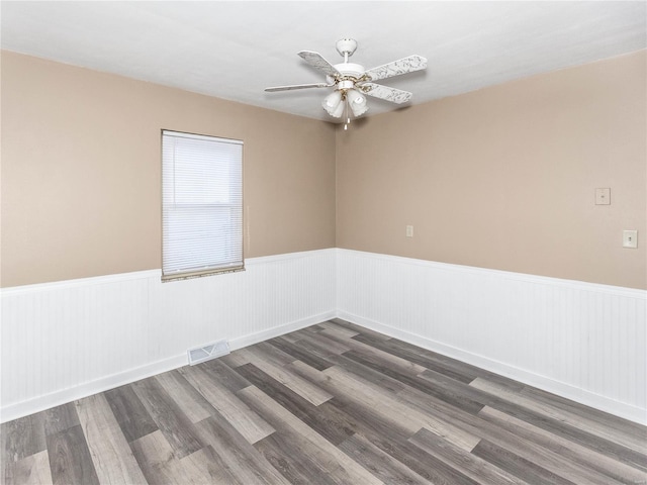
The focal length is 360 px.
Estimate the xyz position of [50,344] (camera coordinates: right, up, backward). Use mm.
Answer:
(-2075, -771, -2711)

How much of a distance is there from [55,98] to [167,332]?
209cm

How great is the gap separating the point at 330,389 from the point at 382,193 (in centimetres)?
226

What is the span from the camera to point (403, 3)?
1.88 m

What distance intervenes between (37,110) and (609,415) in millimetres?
4718

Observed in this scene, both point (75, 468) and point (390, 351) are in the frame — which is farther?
point (390, 351)

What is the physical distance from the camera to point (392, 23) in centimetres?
208

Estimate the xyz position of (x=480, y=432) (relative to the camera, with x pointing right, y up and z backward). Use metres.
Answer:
(1.07, -1.29, -2.42)

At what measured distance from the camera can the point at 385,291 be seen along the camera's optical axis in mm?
4191

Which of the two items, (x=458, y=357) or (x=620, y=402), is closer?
(x=620, y=402)

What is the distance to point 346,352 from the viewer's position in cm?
372

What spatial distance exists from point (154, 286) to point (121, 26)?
202 cm

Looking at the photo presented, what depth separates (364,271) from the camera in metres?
4.42

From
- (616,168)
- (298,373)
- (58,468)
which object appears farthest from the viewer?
(298,373)

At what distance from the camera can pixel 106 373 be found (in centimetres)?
297

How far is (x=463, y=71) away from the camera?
282cm

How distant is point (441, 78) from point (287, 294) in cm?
275

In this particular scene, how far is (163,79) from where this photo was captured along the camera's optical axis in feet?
9.89

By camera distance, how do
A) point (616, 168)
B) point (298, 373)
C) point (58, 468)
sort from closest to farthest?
point (58, 468) → point (616, 168) → point (298, 373)

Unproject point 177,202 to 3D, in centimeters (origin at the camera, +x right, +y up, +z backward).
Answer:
(-137, 37, -334)

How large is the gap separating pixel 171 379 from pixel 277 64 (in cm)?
277

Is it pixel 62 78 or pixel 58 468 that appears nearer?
pixel 58 468

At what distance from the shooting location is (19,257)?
8.43 ft
